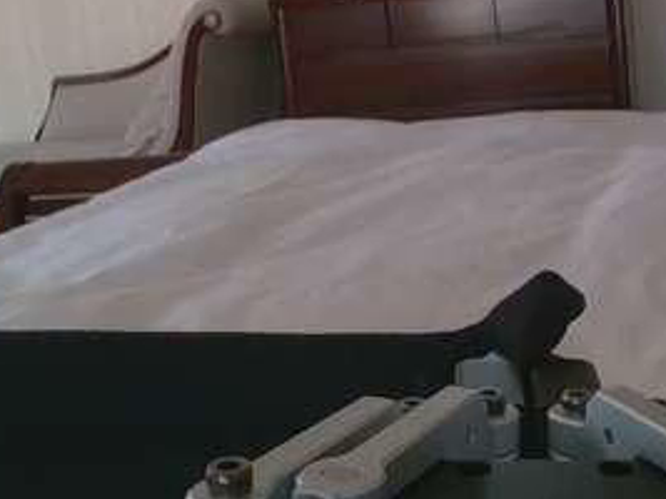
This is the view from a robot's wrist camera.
- The surface at <128, 210> is how far from the camera in mm?
- 1108 mm
- For this image, determine the depth of the surface at <525, 93>. Report lengths in mm.
- 3028 mm
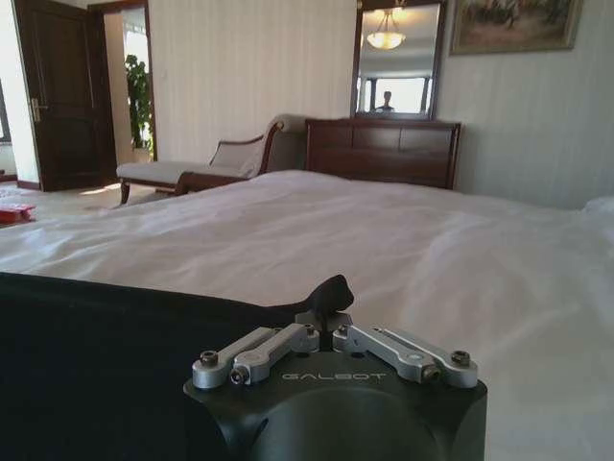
- The surface at <358, 204> is how far from the camera in mm?
- 869 mm
- For this image, determine the depth of the surface at <602, 316>. Report lengths in mm.
- 382 mm
